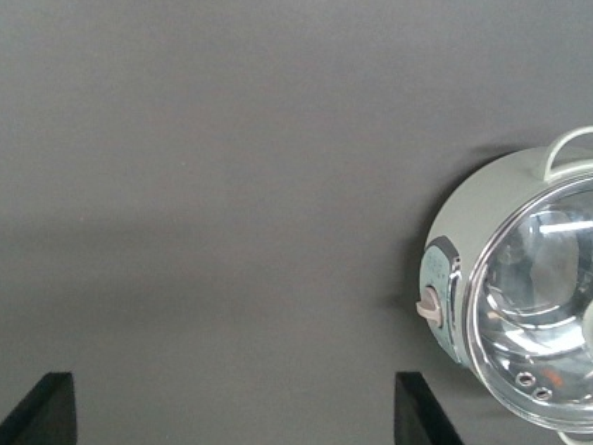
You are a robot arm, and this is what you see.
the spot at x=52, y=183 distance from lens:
549 mm
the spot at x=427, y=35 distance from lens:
535 mm
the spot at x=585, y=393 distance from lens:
498 mm
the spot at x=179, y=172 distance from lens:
555 mm
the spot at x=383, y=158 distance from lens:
568 mm
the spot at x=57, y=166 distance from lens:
544 mm
